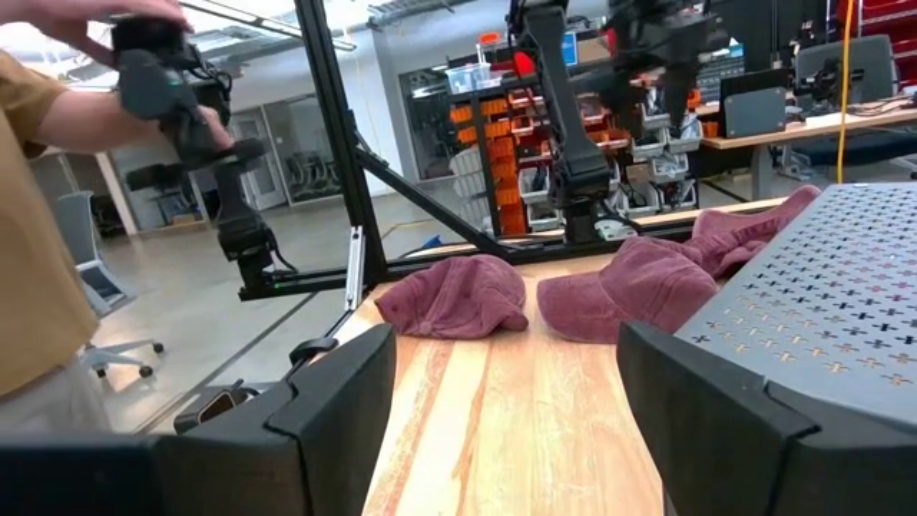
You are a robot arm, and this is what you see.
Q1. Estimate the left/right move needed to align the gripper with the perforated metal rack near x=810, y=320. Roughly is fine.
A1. right: 14 centimeters

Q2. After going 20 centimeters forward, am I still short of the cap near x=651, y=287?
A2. yes

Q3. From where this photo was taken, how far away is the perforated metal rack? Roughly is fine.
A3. 21 centimeters

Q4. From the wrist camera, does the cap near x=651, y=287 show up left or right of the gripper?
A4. right

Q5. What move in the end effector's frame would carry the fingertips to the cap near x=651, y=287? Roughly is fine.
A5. right: 18 centimeters, then down: 13 centimeters, then forward: 33 centimeters

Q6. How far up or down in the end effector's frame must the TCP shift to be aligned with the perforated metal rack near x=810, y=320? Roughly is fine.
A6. down: 4 centimeters

